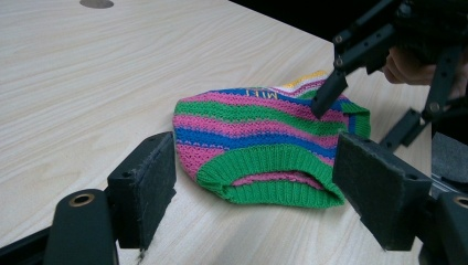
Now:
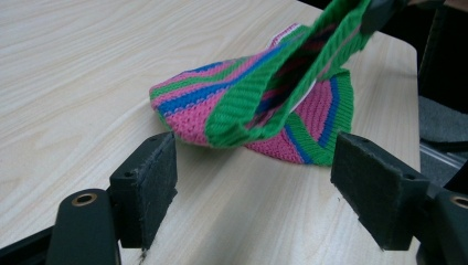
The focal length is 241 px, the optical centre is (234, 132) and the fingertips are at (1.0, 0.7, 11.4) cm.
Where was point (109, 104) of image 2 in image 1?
[152, 117]
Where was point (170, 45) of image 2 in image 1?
[204, 71]
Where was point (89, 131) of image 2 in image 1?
[135, 139]
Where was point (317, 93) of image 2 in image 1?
[333, 125]
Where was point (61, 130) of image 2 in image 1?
[112, 136]
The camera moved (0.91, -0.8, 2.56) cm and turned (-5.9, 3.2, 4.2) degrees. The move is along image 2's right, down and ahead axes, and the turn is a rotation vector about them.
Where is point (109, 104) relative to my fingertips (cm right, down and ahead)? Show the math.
Match in image 1: (152, 117)
Lens distortion: small
Corrected for the turn = (152, 117) rotated by (5.9, -3.2, -4.2) degrees = (134, 98)
Disparity in x = 134 - 109 = 25 px
Pixels from centre = 134 - 234 = -100 px
Depth = (focal length * move right - pixels from centre * move ahead) / disparity = (241 * 0.91 - (-100) * 2.56) / 25 = (219.31 - (-256)) / 25 = 475.31 / 25 = 19.0 cm
Right of the camera = (x - centre x) * depth / focal length = (109 - 234) * 19.0 / 241 = -9.9 cm
Down from the camera = (y - centre y) * depth / focal length = (104 - 132) * 19.0 / 241 = -2.2 cm
From the fingertips = (right, down, depth) - fingertips = (-9.9, -2.2, 19.0) - (1.0, 0.7, 11.4) = (-10.9, -2.9, 7.6) cm
Would closing now pinch that exact spot? no
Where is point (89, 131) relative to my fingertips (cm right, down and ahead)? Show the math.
Match in image 1: (135, 139)
Lens distortion: small
Corrected for the turn = (135, 139) rotated by (5.9, -3.2, -4.2) degrees = (119, 122)
Disparity in x = 119 - 89 = 30 px
Pixels from centre = 119 - 234 = -115 px
Depth = (focal length * move right - pixels from centre * move ahead) / disparity = (241 * 0.91 - (-115) * 2.56) / 30 = (219.31 - (-294.4)) / 30 = 513.71 / 30 = 17.1 cm
Right of the camera = (x - centre x) * depth / focal length = (89 - 234) * 17.1 / 241 = -10.3 cm
Down from the camera = (y - centre y) * depth / focal length = (131 - 132) * 17.1 / 241 = -0.1 cm
From the fingertips = (right, down, depth) - fingertips = (-10.3, -0.1, 17.1) - (1.0, 0.7, 11.4) = (-11.3, -0.8, 5.7) cm
Would closing now pinch that exact spot? no
